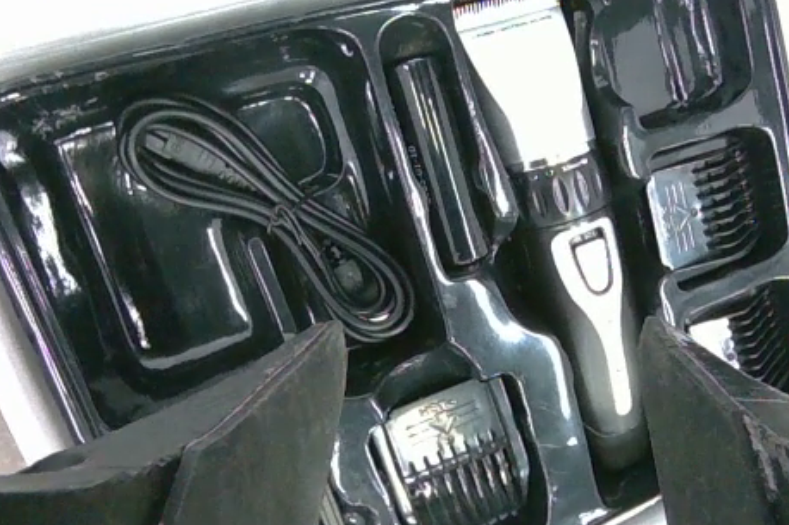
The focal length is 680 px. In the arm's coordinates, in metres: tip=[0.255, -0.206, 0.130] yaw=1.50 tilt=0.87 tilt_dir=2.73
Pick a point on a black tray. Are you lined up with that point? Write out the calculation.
Black tray: pixel (2, 183)
Going straight down, the gripper lands at: (409, 298)
Offset right in the picture ≈ -0.110 m
Offset up in the picture ≈ 0.036 m
Picture right, in the arm's axes = (cos(yaw), sin(yaw)) = (cos(1.50), sin(1.50)) = (0.071, 0.997)
Picture up, in the arm's axes = (-sin(yaw), cos(yaw)) = (-0.997, 0.071)
Move = offset right × picture right + offset up × picture up = -0.110 × (0.071, 0.997) + 0.036 × (-0.997, 0.071) = (-0.044, -0.107) m
Goal = tip + move = (0.255, -0.206) + (-0.044, -0.107) = (0.211, -0.313) m
Distance to move = √((-0.044)² + (-0.107)²) = 0.116 m
Lined up (within 0.02 m)? 0.116 ≥ 0.02, so no
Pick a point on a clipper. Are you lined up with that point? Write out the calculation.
Clipper: pixel (555, 219)
Going straight down, the gripper lands at: (409, 298)
Offset right in the picture ≈ 0.048 m
Offset up in the picture ≈ 0.025 m
Picture right, in the arm's axes = (cos(yaw), sin(yaw)) = (cos(1.50), sin(1.50)) = (0.071, 0.997)
Picture up, in the arm's axes = (-sin(yaw), cos(yaw)) = (-0.997, 0.071)
Move = offset right × picture right + offset up × picture up = 0.048 × (0.071, 0.997) + 0.025 × (-0.997, 0.071) = (-0.022, 0.050) m
Goal = tip + move = (0.255, -0.206) + (-0.022, 0.050) = (0.233, -0.156) m
Distance to move = √((-0.022)² + 0.050²) = 0.055 m
Lined up (within 0.02 m)? 0.055 ≥ 0.02, so no
